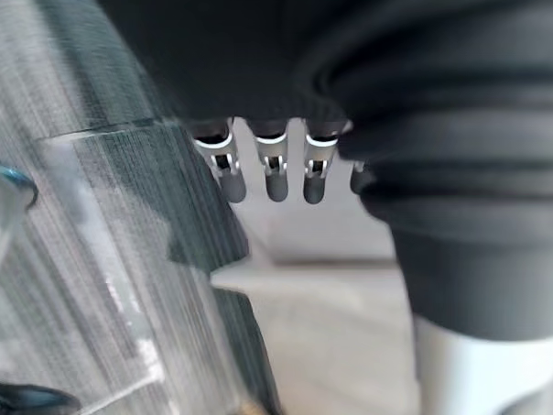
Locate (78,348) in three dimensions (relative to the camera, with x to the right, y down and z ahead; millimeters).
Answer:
(-379, 271, 540)

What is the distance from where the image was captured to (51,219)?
0.51 meters

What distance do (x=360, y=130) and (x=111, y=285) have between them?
0.64 m

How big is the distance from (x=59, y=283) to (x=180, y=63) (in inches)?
23.82

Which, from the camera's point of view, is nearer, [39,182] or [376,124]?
[376,124]

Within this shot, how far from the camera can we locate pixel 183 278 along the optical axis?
2.152 feet

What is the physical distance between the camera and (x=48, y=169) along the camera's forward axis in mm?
502

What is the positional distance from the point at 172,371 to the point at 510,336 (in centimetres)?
75.5

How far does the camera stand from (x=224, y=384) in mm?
743

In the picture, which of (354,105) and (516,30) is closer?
(516,30)

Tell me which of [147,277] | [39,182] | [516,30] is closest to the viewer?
[516,30]

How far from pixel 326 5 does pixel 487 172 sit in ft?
0.15

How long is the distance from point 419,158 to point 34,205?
0.62 meters

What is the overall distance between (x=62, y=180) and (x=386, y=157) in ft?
1.98

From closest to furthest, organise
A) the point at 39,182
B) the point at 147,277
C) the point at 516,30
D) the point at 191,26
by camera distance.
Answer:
the point at 516,30 → the point at 191,26 → the point at 39,182 → the point at 147,277

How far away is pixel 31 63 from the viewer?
479 millimetres

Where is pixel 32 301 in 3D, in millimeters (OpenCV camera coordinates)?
(-426, 166, 498)

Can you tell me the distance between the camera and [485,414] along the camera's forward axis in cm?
8.0

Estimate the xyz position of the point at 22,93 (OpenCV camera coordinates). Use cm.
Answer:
(-41.3, -18.4, 47.5)

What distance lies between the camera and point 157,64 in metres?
0.08

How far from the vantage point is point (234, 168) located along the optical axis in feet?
0.51

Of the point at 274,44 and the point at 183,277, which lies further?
the point at 183,277

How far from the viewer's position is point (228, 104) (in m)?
0.09
